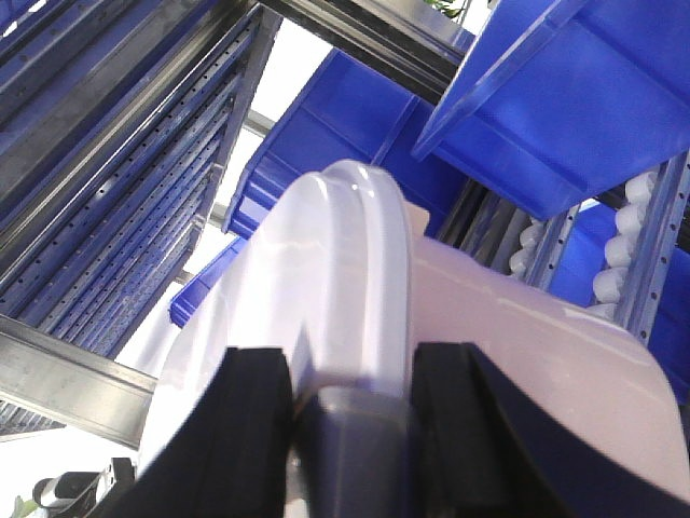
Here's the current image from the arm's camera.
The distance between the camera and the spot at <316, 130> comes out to 0.884 m.
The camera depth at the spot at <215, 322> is 0.201 m.
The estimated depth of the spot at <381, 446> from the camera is 0.091 m.
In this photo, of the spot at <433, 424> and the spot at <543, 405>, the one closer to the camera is the spot at <433, 424>.
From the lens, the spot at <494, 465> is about 0.076 m away.
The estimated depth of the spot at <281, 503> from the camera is 0.078 m.
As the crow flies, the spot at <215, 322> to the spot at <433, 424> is 0.132 m.
